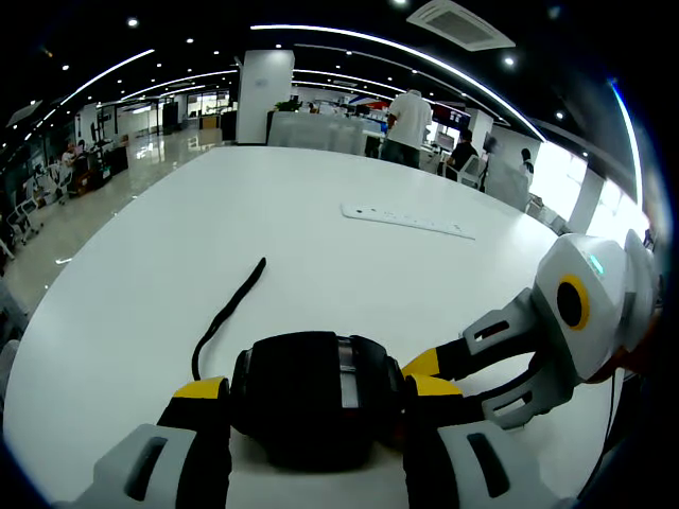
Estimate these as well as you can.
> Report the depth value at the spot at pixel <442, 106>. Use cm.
434.2 centimeters.
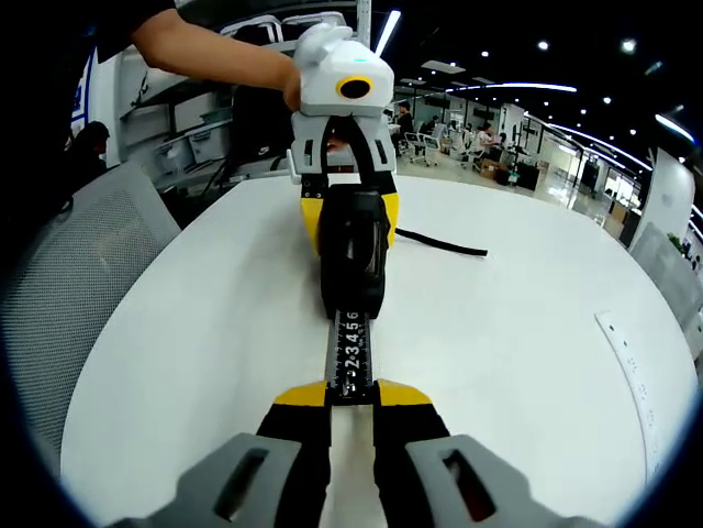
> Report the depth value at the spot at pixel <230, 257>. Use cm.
23.7 centimeters.
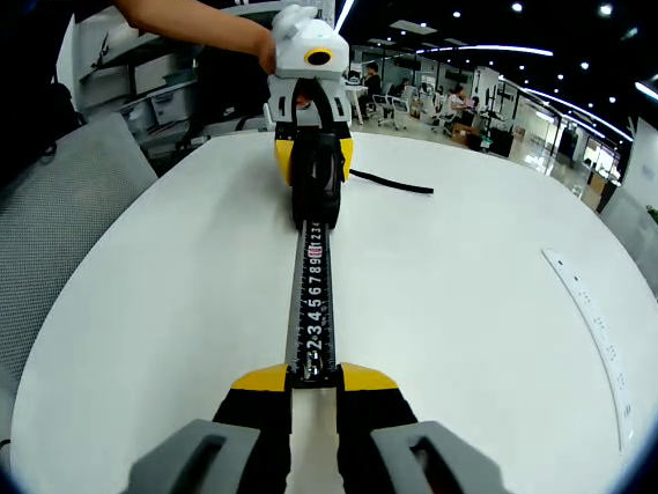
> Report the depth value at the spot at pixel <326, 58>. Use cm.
20.2 centimeters.
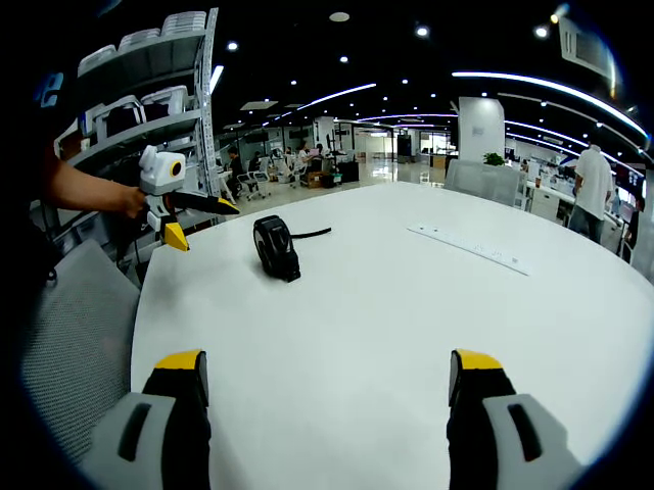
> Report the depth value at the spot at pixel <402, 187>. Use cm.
94.1 centimeters.
